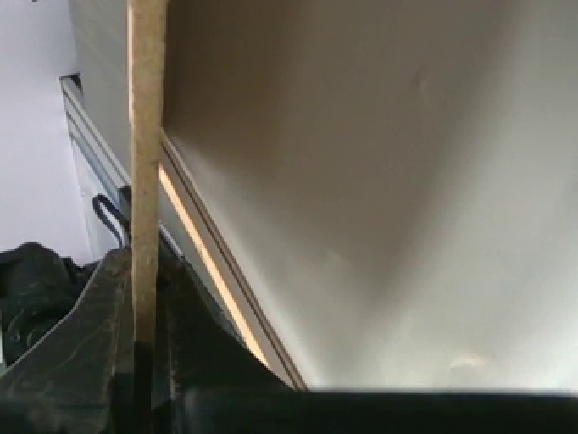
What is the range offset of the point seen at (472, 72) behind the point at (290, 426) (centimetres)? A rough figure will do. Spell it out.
Nineteen centimetres.
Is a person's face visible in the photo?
No, no person's face is visible in the photo.
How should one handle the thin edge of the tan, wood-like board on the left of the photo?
Carefully, avoiding splinters.
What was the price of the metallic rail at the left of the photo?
The photo does not show what the rail cost, so its price cannot be determined.
